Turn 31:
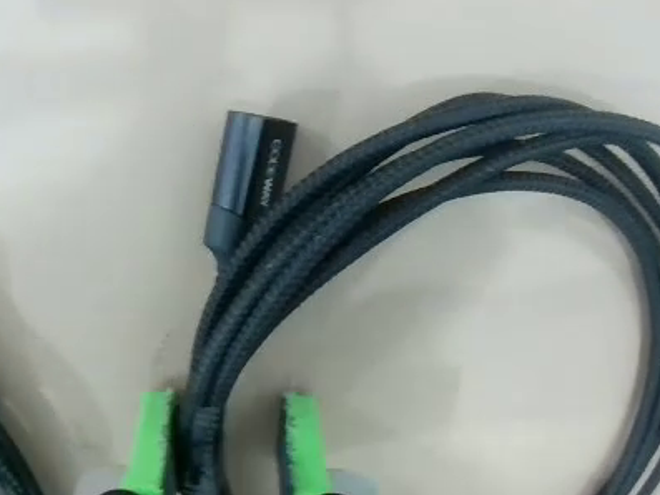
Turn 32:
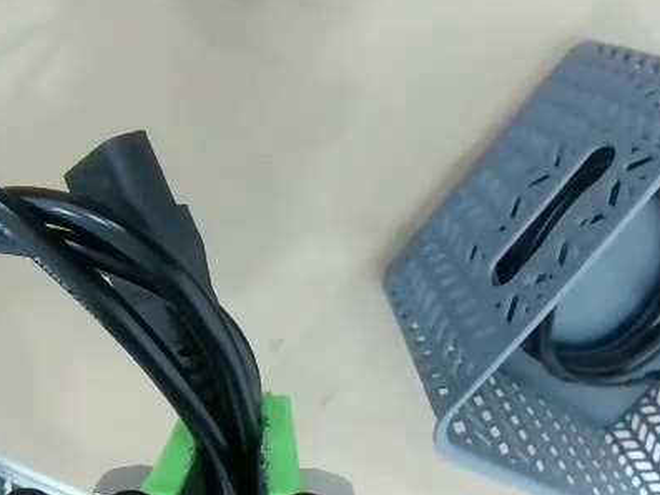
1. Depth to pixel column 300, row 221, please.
Around 13.1 inches.
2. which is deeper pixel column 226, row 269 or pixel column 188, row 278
Pixel column 226, row 269.
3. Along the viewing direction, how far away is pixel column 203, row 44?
Around 10.9 inches.
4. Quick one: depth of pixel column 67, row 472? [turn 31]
Around 5.7 inches.
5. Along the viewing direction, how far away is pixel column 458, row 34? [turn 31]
Around 5.2 inches.
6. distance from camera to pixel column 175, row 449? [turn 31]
Around 5.3 inches.
